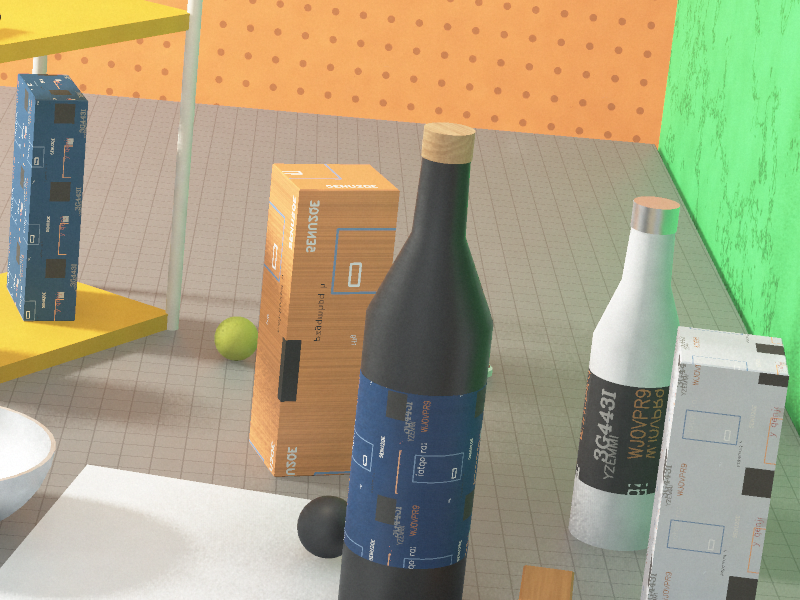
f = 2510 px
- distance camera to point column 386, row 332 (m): 1.5
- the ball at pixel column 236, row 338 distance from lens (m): 1.9
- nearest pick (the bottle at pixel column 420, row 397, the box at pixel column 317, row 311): bottle
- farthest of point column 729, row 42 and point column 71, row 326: point column 729, row 42
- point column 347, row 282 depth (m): 1.7
